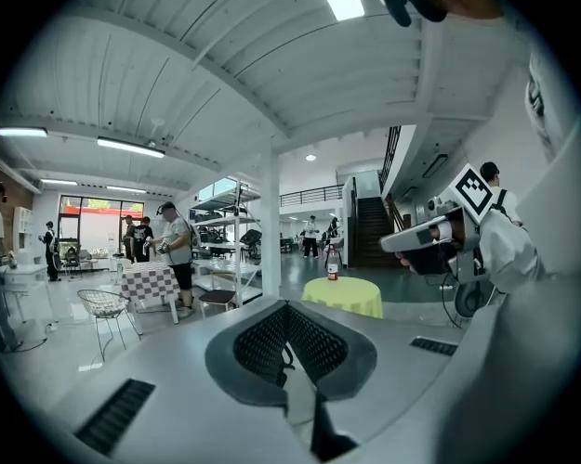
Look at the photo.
Query: From this vantage point, how far off is the spot at (270, 266)?
Result: 2.11 metres.
Query: Any idea how far the spot at (276, 246) is from the spot at (270, 266)?
Result: 0.34 metres.
Query: Range to the spot at (253, 238)?
Result: 2.08 metres.
Query: I'd like the distance from the camera to the spot at (276, 246).
Result: 2.22 metres.
Query: Work out how far the spot at (349, 239) is from the spot at (270, 195).
Result: 2.28 metres.
Query: So how far is the spot at (253, 238) from the spot at (334, 225)?
Result: 4.50 metres.
